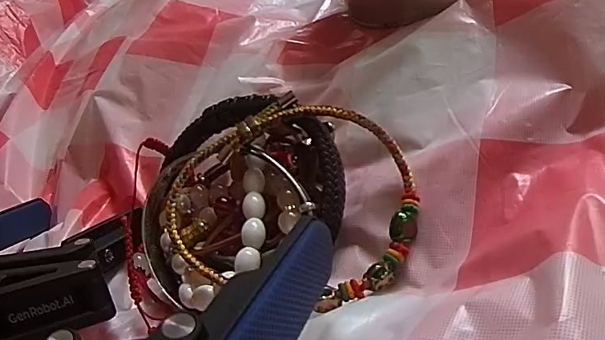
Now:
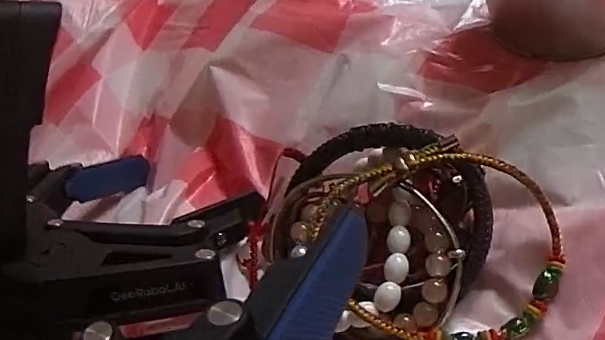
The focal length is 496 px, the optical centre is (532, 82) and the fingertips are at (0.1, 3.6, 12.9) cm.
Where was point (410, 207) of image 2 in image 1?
[263, 173]
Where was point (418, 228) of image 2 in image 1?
[271, 192]
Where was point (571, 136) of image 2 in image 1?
[419, 83]
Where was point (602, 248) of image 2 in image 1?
[458, 180]
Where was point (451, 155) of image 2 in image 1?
[290, 110]
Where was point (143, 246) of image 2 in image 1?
[32, 266]
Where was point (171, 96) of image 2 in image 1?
[67, 139]
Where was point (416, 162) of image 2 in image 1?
[258, 124]
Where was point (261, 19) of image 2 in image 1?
[135, 45]
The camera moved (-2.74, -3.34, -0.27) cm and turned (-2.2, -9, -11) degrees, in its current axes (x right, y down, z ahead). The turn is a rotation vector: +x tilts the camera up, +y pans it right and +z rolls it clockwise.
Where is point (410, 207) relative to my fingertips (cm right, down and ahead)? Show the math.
Same point in image 1: (263, 173)
Lens distortion: large, but it has little effect on this depth
Corrected for the turn = (263, 173) rotated by (2.2, 9, 11) degrees = (348, 106)
Parallax in y = 106 - 207 = -101 px
Pixels from centre = 106 - 82 = 24 px
Depth = (focal length * move down - pixels from centre * move ahead) / parallax = (496 * (-3.34) - 24 * (-0.27)) / (-101) = (-1656.64 - (-6.48)) / (-101) = -1650.16 / (-101) = 16.3 cm
Right of the camera ~ -4.2 cm
Down from the camera ~ 4.3 cm
Offset = (right, down, depth) - fingertips = (-4.2, 4.3, 16.3) - (0.1, 3.6, 12.9) = (-4.3, 0.7, 3.4) cm
Between the fingers? no
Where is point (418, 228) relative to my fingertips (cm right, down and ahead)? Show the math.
Same point in image 1: (271, 192)
Lens distortion: large, but it has little effect on this depth
Corrected for the turn = (271, 192) rotated by (2.2, 9, 11) degrees = (352, 125)
Parallax in y = 125 - 228 = -103 px
Pixels from centre = 125 - 82 = 43 px
Depth = (focal length * move down - pixels from centre * move ahead) / parallax = (496 * (-3.34) - 43 * (-0.27)) / (-103) = (-1656.64 - (-11.61)) / (-103) = -1645.03 / (-103) = 16.0 cm
Right of the camera ~ -3.9 cm
Down from the camera ~ 5.0 cm
Offset = (right, down, depth) - fingertips = (-3.9, 5.0, 16.0) - (0.1, 3.6, 12.9) = (-4.0, 1.4, 3.1) cm
Between the fingers? no
